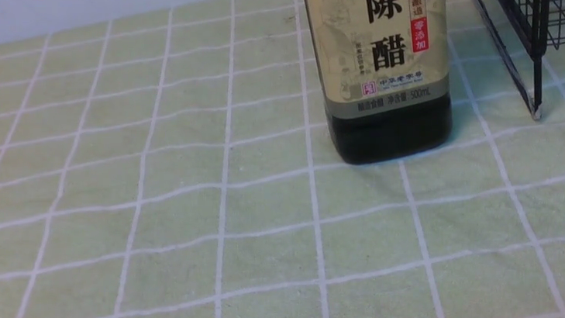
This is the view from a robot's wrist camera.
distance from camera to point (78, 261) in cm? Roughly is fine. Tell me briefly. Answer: Point (78, 261) sits about 38 cm away.
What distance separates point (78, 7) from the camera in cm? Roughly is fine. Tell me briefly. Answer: Somewhere near 58 cm.
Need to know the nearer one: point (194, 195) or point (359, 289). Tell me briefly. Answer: Should be point (359, 289).
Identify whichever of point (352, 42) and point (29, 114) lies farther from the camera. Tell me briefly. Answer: My answer is point (29, 114).
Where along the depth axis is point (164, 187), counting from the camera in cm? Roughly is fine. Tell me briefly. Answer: Roughly 41 cm from the viewpoint.
